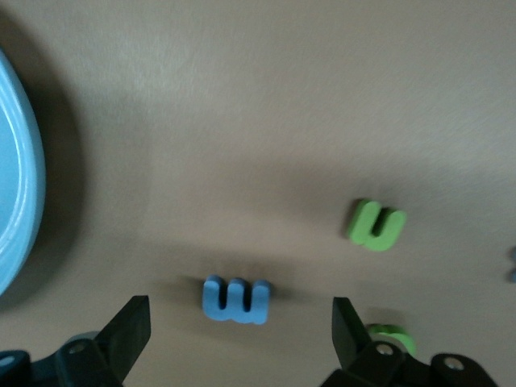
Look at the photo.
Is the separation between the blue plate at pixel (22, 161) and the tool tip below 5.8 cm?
no
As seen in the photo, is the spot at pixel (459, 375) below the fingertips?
yes
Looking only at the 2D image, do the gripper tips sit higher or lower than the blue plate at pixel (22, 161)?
lower
